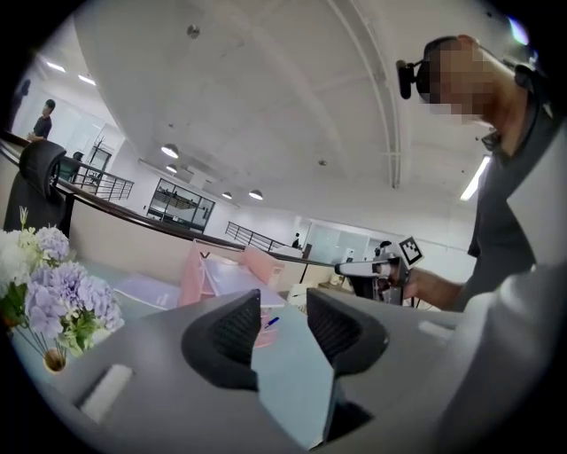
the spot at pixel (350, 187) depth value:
3.8 m
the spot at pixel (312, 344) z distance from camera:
0.5 m
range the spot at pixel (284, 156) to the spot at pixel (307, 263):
3.6 m
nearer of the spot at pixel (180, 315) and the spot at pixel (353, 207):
The spot at pixel (180, 315)
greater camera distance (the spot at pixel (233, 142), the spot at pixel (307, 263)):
The spot at pixel (233, 142)
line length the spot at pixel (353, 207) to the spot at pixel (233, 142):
4.3 m
